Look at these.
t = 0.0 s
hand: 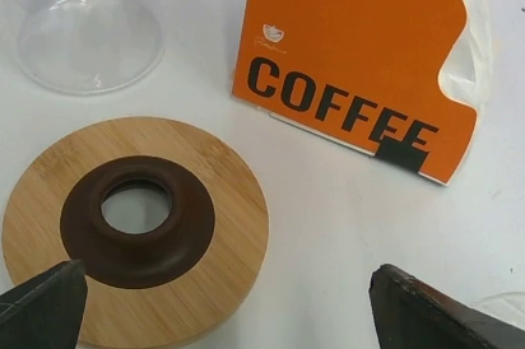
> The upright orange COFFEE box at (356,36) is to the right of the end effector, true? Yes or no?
yes
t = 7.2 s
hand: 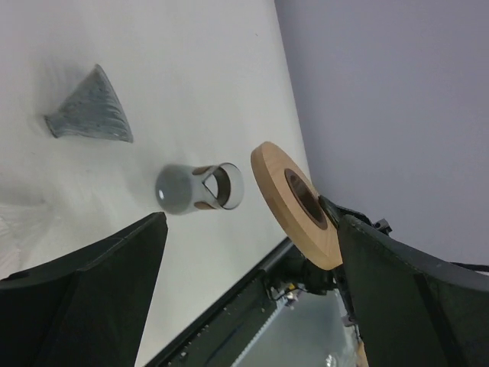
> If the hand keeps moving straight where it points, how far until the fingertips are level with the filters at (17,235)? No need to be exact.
4 inches
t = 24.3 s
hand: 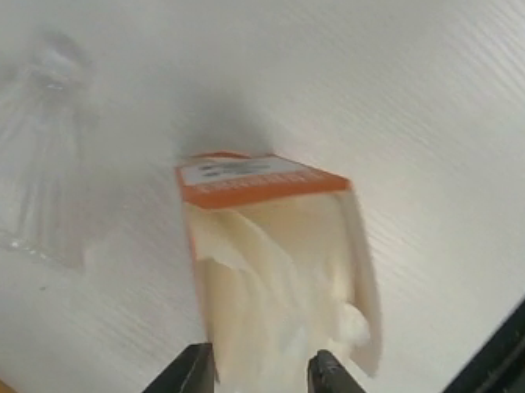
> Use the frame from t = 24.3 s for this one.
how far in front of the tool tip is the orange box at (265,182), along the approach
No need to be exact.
3 inches
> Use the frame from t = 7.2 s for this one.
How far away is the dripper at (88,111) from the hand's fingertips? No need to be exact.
13 inches
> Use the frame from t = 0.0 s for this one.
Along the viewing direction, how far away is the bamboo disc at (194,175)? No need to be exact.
9 inches
